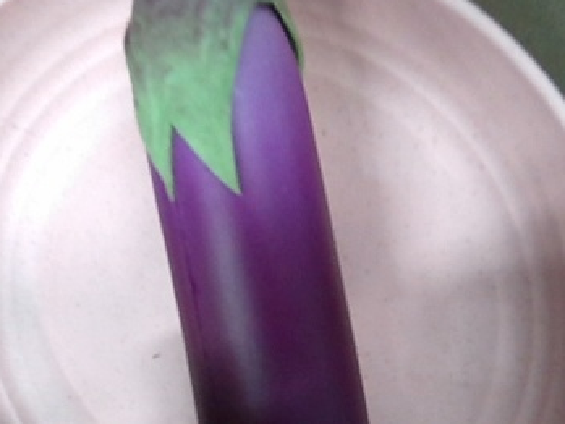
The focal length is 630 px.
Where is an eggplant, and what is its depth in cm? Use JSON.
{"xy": [225, 128], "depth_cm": 11.5}
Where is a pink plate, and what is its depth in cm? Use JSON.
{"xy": [25, 309], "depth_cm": 18.6}
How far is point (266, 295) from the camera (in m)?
0.120
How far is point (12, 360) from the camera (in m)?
0.188
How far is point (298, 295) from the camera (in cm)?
12.2
